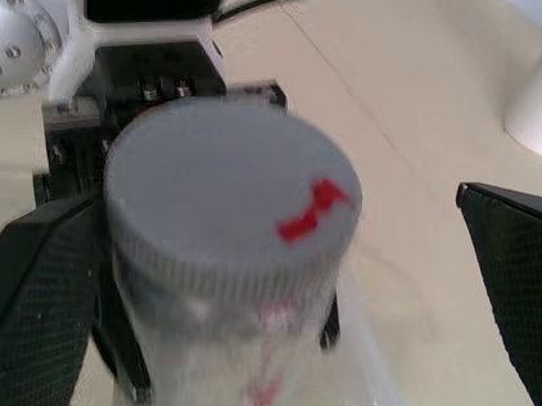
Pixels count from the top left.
true width of the ribbed grey lid (millimetres) = 43
camera-to-ribbed grey lid distance (millimetres) = 86
